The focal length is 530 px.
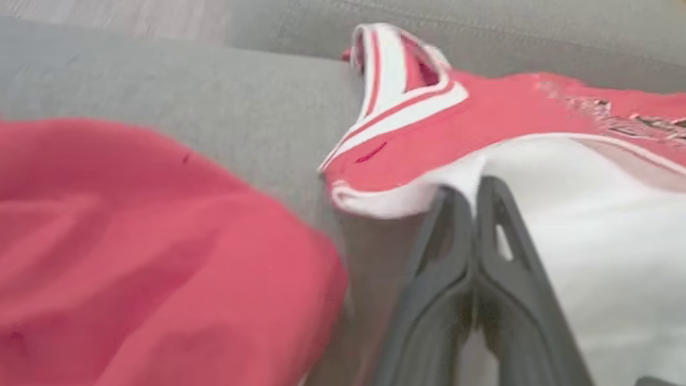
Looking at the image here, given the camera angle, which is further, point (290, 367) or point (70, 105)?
point (70, 105)

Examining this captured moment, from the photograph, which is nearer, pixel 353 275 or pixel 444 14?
pixel 353 275

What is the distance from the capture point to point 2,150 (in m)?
0.185

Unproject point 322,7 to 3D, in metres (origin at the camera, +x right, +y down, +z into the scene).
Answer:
(-0.017, -0.157, 0.451)

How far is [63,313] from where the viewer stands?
0.522 ft

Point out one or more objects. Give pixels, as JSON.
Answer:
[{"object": "striped collar", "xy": [394, 75]}]

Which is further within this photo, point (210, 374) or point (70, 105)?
point (70, 105)

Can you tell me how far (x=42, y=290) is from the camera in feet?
0.547

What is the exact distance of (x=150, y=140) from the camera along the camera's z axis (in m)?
0.204

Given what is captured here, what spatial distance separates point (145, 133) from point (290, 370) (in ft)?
0.351

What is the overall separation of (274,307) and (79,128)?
96mm

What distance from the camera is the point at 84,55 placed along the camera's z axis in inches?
11.77

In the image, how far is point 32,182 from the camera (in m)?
0.187

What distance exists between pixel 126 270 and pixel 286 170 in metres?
0.088

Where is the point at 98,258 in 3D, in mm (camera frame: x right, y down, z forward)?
(-70, 19, 176)

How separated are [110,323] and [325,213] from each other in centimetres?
8.8

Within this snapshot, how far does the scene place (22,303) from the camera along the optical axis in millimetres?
161

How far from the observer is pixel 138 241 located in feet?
0.595
